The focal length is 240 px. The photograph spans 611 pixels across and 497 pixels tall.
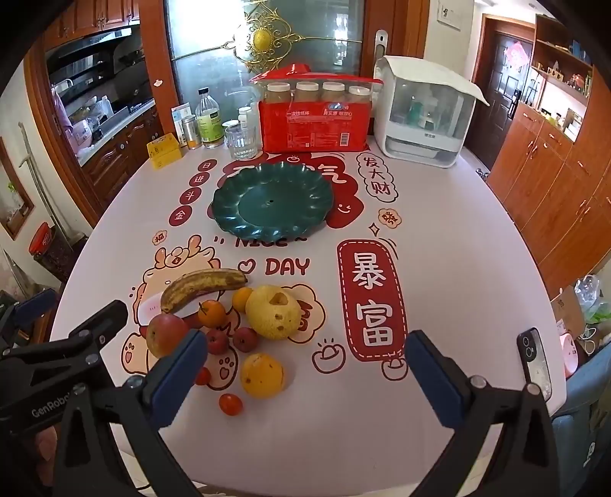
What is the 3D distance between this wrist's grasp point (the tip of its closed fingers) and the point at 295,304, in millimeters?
159

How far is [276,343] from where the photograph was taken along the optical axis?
0.30 m

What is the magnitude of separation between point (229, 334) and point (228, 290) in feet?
0.23

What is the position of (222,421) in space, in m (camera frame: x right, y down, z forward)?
(-0.108, 0.203, 0.234)

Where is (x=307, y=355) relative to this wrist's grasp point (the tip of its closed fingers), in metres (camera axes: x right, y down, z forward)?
(0.000, 0.086, 0.162)

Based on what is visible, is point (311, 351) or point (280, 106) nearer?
point (311, 351)

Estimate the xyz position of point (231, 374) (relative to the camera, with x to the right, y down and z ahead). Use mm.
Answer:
(-99, 147, 272)

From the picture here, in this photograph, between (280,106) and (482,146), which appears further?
(482,146)

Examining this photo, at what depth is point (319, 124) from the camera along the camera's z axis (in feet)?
1.68

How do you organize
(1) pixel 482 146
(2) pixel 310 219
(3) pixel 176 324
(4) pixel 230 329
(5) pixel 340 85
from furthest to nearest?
(1) pixel 482 146 > (5) pixel 340 85 > (2) pixel 310 219 > (4) pixel 230 329 > (3) pixel 176 324

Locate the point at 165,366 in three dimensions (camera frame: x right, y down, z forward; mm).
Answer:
(-53, 39, 69)

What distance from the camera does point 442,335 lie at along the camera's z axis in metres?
0.30

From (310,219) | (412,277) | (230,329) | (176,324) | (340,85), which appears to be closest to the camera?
(176,324)

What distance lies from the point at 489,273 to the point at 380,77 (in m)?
0.57

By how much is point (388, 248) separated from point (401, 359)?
195 millimetres

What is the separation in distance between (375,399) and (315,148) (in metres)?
0.58

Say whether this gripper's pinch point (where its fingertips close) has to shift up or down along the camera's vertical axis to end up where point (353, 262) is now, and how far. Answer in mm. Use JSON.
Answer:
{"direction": "up", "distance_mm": 38}

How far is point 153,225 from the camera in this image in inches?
16.93

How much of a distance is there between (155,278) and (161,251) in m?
0.06

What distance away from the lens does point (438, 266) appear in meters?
0.38

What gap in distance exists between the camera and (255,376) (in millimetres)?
229

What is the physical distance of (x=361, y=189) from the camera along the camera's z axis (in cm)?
49.4

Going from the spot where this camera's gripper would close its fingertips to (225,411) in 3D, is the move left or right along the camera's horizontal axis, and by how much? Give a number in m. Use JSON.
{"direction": "left", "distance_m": 0.098}

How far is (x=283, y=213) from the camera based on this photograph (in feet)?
1.42

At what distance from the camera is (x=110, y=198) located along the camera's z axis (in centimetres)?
108.7

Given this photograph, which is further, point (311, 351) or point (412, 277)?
point (412, 277)

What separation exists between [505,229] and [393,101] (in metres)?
0.44
